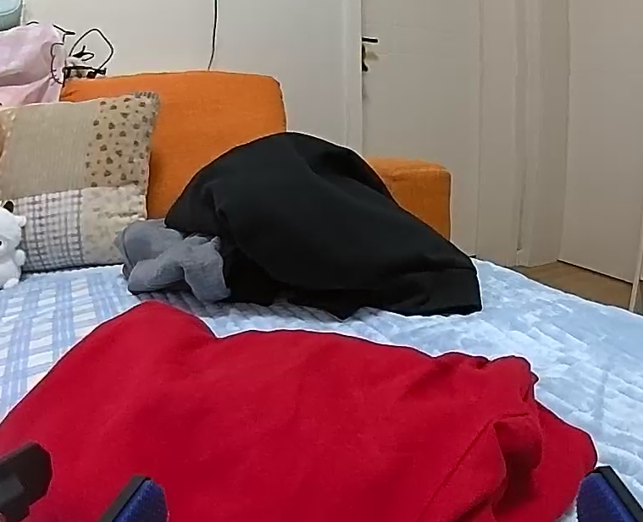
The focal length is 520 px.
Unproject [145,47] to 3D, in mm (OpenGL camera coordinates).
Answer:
(-488, 592, -1307)

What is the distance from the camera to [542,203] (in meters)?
2.016

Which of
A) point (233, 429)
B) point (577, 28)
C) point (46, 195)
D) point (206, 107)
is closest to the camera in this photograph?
point (233, 429)

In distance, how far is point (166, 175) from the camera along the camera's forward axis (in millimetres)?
1071

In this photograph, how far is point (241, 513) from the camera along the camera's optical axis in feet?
0.457

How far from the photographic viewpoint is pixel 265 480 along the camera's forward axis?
0.485 ft

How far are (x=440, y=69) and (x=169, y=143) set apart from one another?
46.97 inches

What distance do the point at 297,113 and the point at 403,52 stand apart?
50.6 cm

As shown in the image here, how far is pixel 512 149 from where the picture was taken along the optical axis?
193.7 centimetres

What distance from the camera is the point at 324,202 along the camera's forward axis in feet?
1.477

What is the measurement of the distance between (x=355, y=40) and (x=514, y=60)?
676 mm

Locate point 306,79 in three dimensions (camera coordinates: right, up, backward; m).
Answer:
(-0.055, 0.563, -1.561)

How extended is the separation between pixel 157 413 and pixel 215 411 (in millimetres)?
20

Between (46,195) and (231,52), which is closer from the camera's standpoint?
(46,195)

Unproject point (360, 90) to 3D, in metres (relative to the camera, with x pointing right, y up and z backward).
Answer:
(0.117, 0.560, -1.664)

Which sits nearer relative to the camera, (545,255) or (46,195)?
(46,195)

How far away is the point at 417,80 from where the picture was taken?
182.6 cm

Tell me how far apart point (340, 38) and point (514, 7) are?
75.4 centimetres

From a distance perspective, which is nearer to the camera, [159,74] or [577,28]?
[159,74]

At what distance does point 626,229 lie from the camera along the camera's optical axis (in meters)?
1.786

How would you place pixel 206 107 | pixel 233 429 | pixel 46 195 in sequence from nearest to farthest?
pixel 233 429 < pixel 46 195 < pixel 206 107

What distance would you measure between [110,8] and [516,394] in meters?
1.445

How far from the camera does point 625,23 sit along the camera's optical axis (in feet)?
5.330
